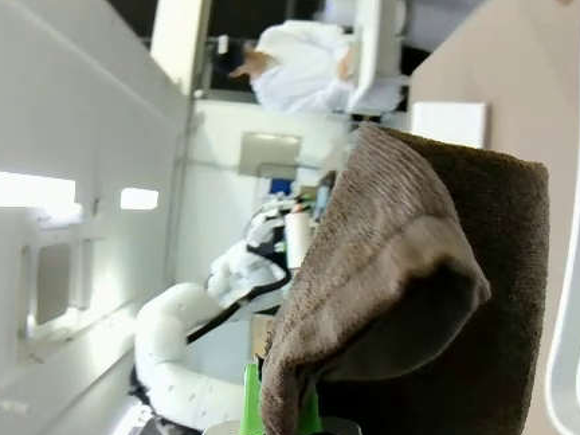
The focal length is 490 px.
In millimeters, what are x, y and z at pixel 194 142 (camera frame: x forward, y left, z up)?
(6153, 1217, 960)

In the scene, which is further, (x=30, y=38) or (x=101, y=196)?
(x=101, y=196)

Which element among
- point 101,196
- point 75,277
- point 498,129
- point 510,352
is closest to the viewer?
point 510,352

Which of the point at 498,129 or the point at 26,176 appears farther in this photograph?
the point at 26,176

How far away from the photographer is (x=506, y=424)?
0.135 metres

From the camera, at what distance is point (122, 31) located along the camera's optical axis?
3771 mm

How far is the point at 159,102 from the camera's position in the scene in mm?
4994

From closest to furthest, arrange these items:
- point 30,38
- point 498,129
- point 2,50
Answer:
1. point 498,129
2. point 2,50
3. point 30,38

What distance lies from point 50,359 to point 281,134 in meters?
4.147

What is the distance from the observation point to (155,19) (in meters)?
5.821

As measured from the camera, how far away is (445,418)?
5.27 inches

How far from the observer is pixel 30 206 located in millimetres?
2639

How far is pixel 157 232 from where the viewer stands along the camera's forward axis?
5.366 meters

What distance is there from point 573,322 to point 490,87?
0.393 m

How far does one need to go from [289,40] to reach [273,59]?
0.414 feet

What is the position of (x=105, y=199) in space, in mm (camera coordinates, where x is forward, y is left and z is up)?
(3818, 1503, 159)

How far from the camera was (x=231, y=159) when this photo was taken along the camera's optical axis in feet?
20.211

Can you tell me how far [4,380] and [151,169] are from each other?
2954 millimetres

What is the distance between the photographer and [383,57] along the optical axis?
1841mm

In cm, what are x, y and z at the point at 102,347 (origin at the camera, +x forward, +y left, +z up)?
(388.6, 159.7, -110.0)

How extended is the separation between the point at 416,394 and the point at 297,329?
0.051 m

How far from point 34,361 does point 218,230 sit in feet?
11.387

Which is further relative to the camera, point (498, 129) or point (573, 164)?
point (498, 129)
